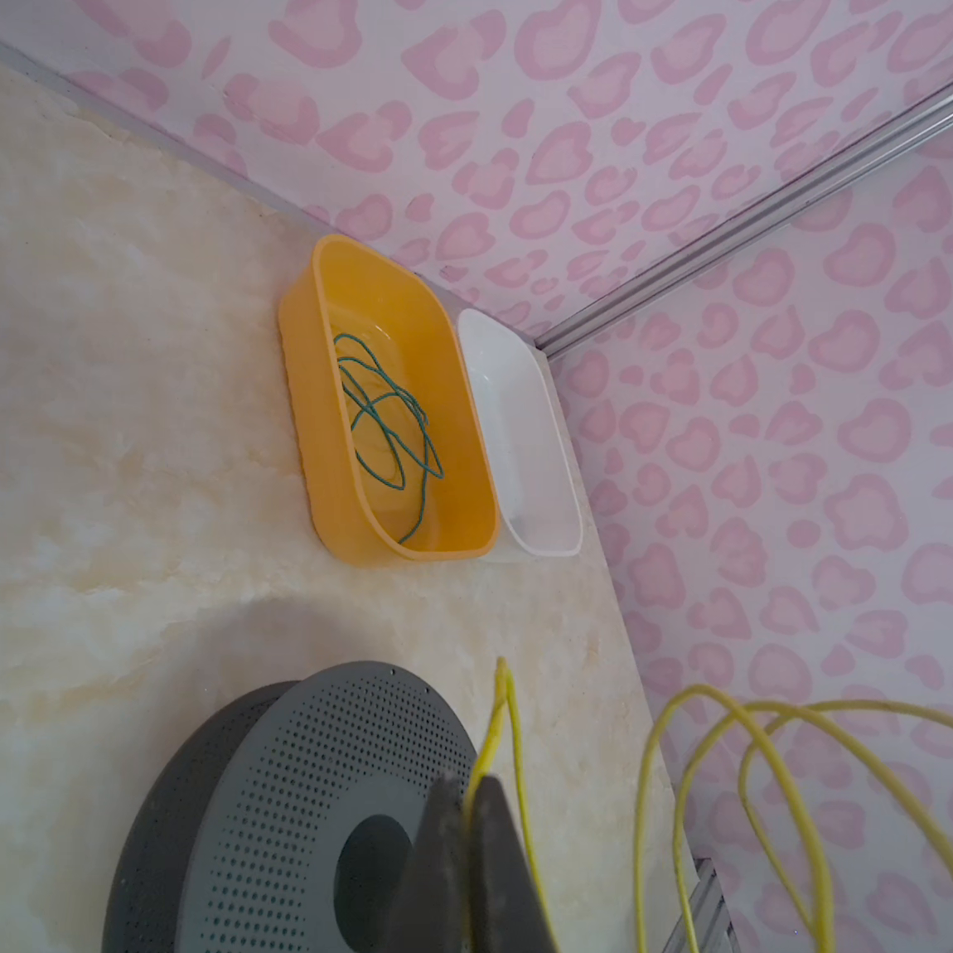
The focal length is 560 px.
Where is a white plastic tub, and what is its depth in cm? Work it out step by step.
Pixel: (529, 461)
Edges: (508, 329), (535, 557)
Apparent size = √((535 - 508)² + (557 - 329)²) = 230 px
Actual size ≈ 24.2 cm
Distance = focal length × actual size / apparent size = 560 × 24.2 / 230 = 58.9 cm
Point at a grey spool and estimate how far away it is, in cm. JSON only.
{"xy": [342, 754], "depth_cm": 28.2}
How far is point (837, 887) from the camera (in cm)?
67.6
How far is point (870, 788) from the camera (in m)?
0.662
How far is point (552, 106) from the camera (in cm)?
51.3
